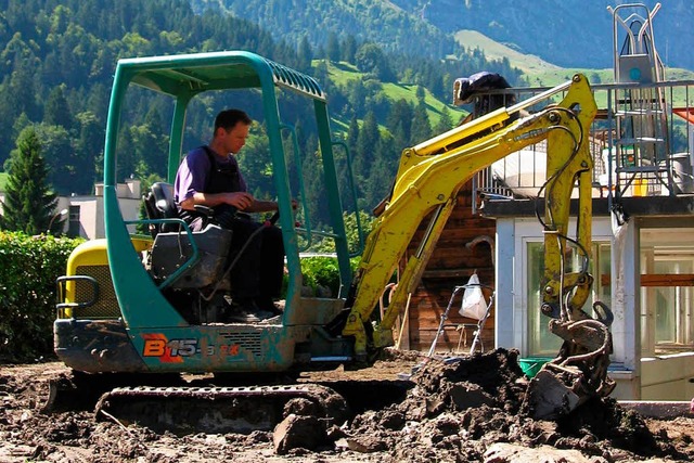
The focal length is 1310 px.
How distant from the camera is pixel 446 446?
30.0 ft

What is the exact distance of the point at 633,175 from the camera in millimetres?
14469

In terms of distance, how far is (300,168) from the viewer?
10.4m

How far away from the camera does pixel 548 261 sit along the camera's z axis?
35.1 feet

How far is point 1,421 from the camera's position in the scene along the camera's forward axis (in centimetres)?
1069

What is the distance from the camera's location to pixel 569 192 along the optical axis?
10.8 metres

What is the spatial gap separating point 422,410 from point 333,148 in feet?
9.97

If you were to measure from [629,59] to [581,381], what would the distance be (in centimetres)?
624

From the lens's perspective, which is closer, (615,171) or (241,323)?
(241,323)

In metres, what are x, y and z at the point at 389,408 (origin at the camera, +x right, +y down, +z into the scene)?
(0.34, 1.40, 10.37)

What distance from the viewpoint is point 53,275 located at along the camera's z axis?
2086 centimetres

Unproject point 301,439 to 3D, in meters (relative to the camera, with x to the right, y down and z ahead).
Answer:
(-0.33, 1.50, 9.45)

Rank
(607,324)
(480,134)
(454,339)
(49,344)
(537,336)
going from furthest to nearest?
(454,339)
(49,344)
(537,336)
(480,134)
(607,324)

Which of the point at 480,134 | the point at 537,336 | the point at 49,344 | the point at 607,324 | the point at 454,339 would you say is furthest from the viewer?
the point at 454,339

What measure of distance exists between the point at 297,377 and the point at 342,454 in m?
2.45

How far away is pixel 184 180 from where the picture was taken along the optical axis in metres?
10.6

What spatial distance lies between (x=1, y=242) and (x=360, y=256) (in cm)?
980

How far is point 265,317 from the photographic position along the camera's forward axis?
1053cm

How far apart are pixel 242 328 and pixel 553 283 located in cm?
255

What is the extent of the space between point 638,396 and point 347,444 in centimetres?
604

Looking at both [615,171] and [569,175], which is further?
[615,171]

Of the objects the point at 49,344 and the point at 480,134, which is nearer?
the point at 480,134

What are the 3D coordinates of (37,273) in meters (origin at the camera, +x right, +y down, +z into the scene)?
(-4.84, 0.66, 20.47)
